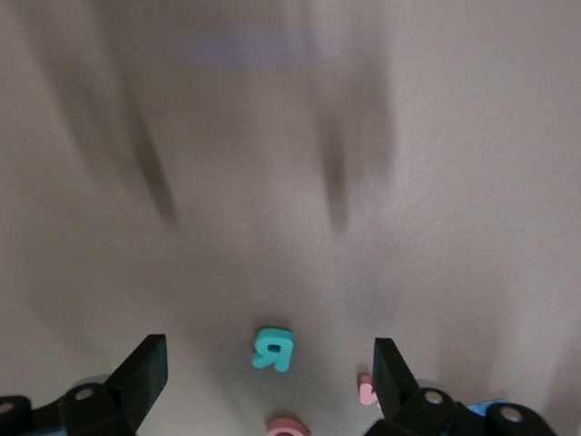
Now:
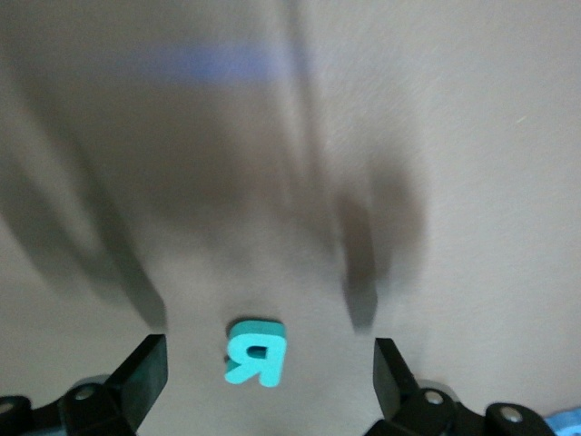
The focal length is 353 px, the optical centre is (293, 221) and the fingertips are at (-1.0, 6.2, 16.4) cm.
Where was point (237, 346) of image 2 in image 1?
[261, 344]
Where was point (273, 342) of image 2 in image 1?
[285, 343]
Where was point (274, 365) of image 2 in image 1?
[285, 357]
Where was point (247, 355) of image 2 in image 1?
[267, 350]
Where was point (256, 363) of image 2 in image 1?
[273, 356]
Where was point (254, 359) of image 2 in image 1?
[272, 353]
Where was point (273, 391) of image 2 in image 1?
[284, 374]
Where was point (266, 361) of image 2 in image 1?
[280, 355]
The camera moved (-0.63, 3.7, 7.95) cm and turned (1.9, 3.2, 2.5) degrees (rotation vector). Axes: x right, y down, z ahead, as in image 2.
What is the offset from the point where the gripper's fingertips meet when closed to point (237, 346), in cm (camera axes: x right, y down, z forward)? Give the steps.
In image 1: (261, 344)
Lens distortion: small
Without the rotation = (261, 344) rotated by (-1.9, -3.2, -2.5) degrees = (246, 360)
Parallax in y = 360 - 346 = 14 px
Pixels from centre = 360 - 221 = 139 px
Depth = (focal length * move down - pixels from centre * move ahead) / parallax = (353 * 3.7 - 139 * 7.95) / 14 = (1306.1 - 1105.05) / 14 = 201.05 / 14 = 14.4 cm
Right of the camera = (x - centre x) * depth / focal length = (237 - 293) * 14.4 / 353 = -2.3 cm
Down from the camera = (y - centre y) * depth / focal length = (346 - 221) * 14.4 / 353 = 5.1 cm
From the fingertips = (right, down, depth) - fingertips = (-2.3, 5.1, 14.4) - (-1.0, 6.2, 16.4) = (-1.3, -1.1, -2.0) cm
If I closed now, would that point be between the fingertips? maybe
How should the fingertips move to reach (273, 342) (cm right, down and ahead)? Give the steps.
In image 1: (285, 343)
Lens distortion: small
Without the rotation = (285, 343) rotated by (-1.9, -3.2, -2.5) degrees = (271, 357)
Parallax in y = 357 - 342 = 15 px
Pixels from centre = 357 - 221 = 136 px
Depth = (focal length * move down - pixels from centre * move ahead) / parallax = (353 * 3.7 - 136 * 7.95) / 15 = (1306.1 - 1081.2) / 15 = 224.9 / 15 = 15.0 cm
Right of the camera = (x - centre x) * depth / focal length = (273 - 293) * 15.0 / 353 = -0.8 cm
Down from the camera = (y - centre y) * depth / focal length = (342 - 221) * 15.0 / 353 = 5.1 cm
From the fingertips = (right, down, depth) - fingertips = (-0.8, 5.1, 15.0) - (-1.0, 6.2, 16.4) = (0.2, -1.1, -1.4) cm
If I closed now, would that point be between the fingertips? maybe
